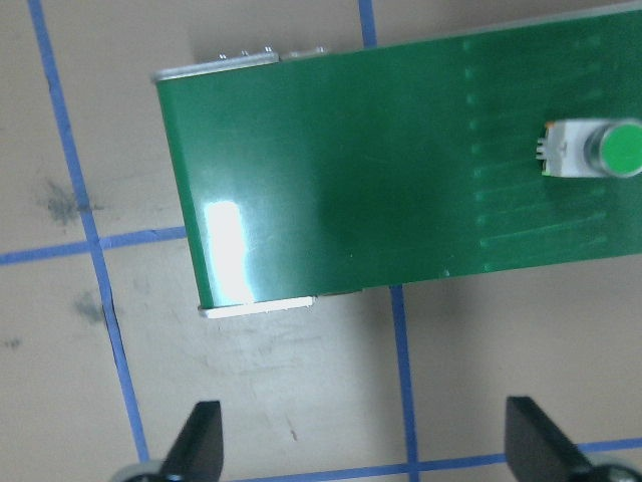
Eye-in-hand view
the point at (217, 309) depth from viewpoint: 317 mm
the point at (478, 281) depth from viewpoint: 385 mm
the point at (180, 127) depth from viewpoint: 293 mm
the point at (469, 259) depth from viewpoint: 306 mm
the point at (163, 145) depth from viewpoint: 367 mm
the point at (48, 297) depth from viewpoint: 394 mm
the point at (404, 372) depth (from camera): 402 mm
